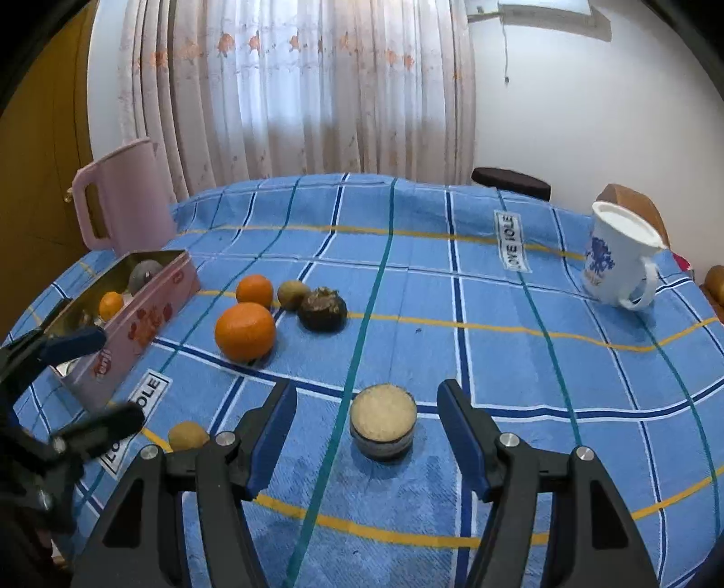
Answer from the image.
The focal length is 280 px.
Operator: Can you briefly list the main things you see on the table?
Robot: Fruit, a pink jug, a pink box, a white mug and a small round pale-topped object
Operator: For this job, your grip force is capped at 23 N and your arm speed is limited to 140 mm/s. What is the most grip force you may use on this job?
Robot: I may use a grip force of up to 23 N.
Operator: quick q: the spot at pixel (352, 210) under 7 in from the cam?
Robot: no
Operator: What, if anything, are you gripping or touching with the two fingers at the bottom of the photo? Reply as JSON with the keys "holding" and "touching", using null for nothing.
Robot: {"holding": null, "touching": null}
Operator: Range to the greenish fruit located at (293, 294) in inches? Reply in plain English.
Robot: The z-distance from the camera to the greenish fruit located at (293, 294) is 9.0 in.
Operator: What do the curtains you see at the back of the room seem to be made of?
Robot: Thin fabric
